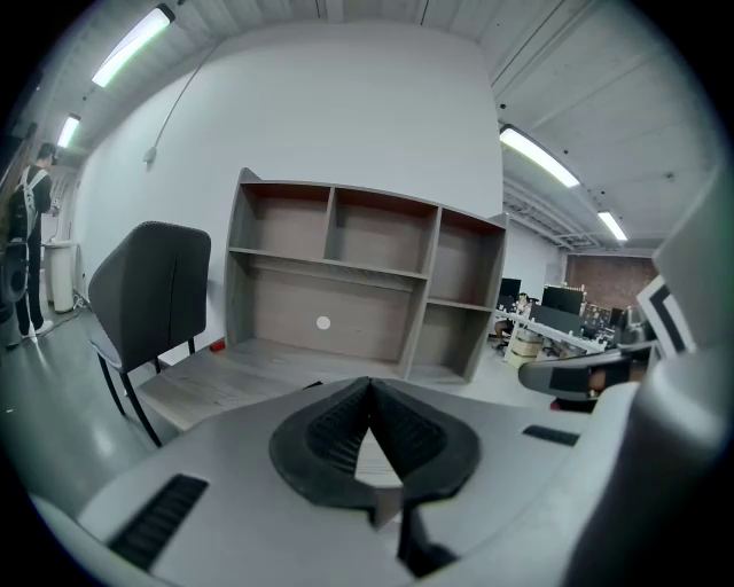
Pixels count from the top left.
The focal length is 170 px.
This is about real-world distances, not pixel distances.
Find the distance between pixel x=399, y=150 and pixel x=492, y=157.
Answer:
0.436 meters.
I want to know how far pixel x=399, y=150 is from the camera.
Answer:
0.539 meters.
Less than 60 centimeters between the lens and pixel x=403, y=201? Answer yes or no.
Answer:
Yes.
